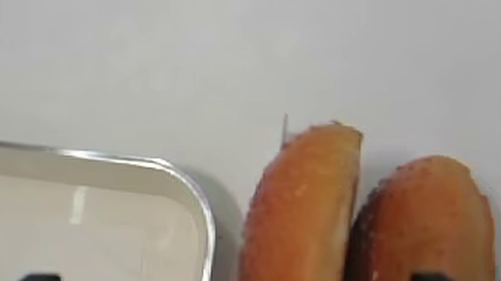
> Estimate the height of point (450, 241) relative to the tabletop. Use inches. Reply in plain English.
It's 3.6 inches up.
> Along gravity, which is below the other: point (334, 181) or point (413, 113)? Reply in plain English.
It's point (413, 113).
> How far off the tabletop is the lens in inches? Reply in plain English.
It's 11.1 inches up.
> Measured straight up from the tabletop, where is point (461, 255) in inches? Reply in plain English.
It's 3.6 inches up.
